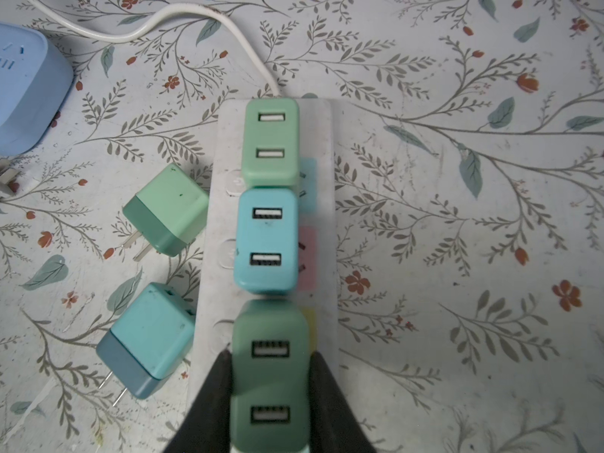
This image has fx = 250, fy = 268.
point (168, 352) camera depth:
13.3 cm.
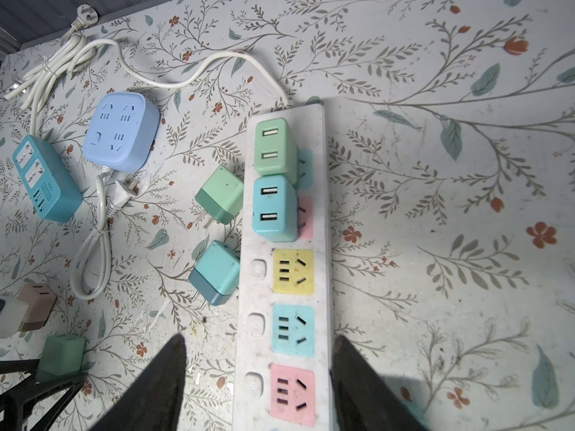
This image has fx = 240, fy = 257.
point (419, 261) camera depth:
21.2 cm.
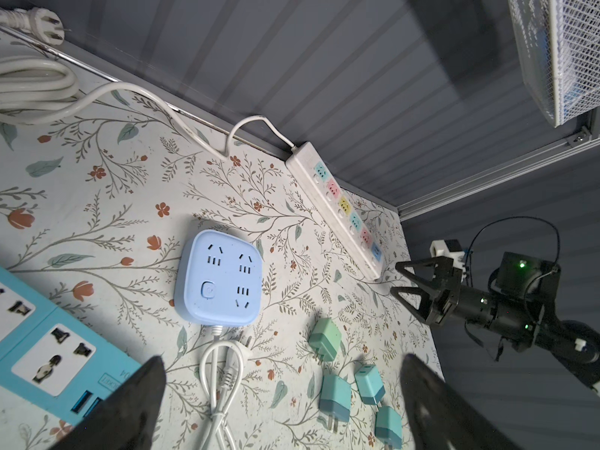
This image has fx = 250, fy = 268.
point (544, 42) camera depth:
26.6 cm.
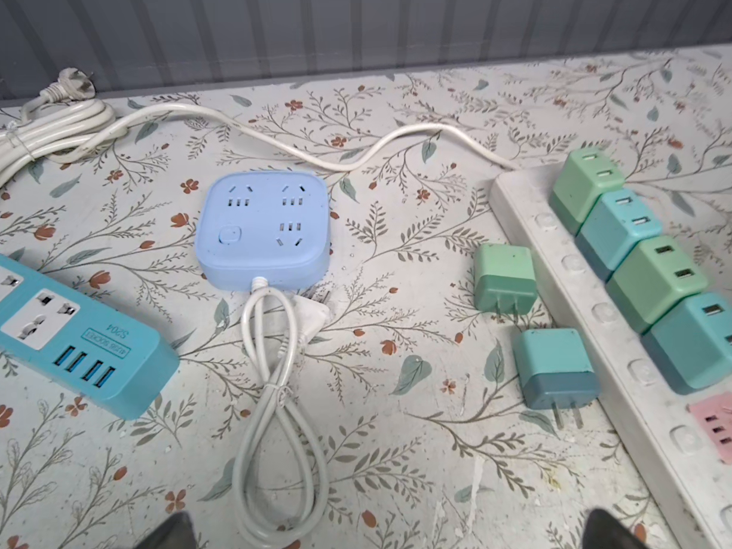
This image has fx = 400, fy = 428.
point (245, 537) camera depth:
21.5 cm.
